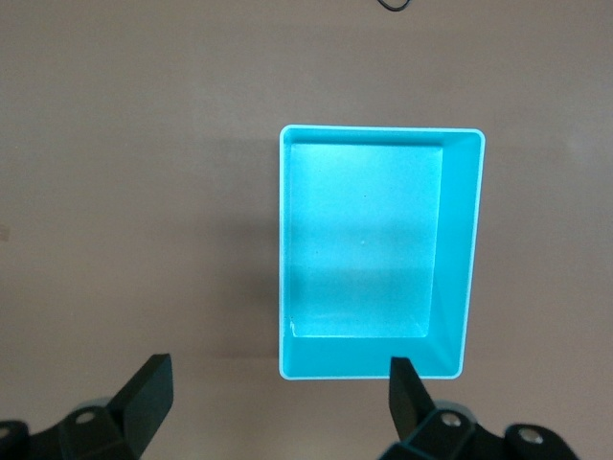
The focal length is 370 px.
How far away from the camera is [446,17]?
0.51 m

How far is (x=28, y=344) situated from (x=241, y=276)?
0.35m

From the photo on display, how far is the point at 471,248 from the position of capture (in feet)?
1.50

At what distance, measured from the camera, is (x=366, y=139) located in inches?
19.85

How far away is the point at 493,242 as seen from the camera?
0.56 meters

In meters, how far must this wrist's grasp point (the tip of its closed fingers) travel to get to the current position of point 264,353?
0.44

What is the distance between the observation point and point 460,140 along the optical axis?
47.6 centimetres

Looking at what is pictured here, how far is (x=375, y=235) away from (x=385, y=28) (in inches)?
11.36

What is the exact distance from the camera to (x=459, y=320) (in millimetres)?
485

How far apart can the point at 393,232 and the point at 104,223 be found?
0.42 metres

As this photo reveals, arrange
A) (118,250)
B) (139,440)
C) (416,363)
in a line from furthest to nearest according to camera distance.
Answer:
1. (118,250)
2. (416,363)
3. (139,440)

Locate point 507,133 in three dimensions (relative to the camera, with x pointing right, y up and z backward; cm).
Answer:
(28.8, 14.2, -53.4)

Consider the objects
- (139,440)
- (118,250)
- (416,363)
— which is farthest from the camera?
(118,250)

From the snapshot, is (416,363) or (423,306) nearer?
(416,363)

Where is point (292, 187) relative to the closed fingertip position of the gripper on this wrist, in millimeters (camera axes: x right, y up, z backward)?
(-13, 124, -374)

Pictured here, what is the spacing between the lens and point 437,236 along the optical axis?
0.55 meters

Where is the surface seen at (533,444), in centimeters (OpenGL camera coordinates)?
(5.7, -5.3, -9.2)

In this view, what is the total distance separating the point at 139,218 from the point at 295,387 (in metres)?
0.35

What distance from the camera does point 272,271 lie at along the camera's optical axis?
557 millimetres

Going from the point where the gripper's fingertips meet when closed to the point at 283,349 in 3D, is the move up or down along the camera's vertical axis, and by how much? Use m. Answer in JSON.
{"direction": "down", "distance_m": 0.093}

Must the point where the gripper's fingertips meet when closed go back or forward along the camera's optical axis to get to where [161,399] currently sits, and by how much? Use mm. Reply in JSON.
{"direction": "back", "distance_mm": 24}

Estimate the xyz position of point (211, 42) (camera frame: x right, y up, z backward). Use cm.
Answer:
(-13.3, 25.7, -50.2)

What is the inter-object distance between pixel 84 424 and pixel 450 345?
48.9cm

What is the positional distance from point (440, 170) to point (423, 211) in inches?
2.51

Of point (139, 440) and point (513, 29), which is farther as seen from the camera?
point (513, 29)

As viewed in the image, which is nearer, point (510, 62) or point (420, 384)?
point (420, 384)

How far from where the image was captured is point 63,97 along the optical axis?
0.51 metres
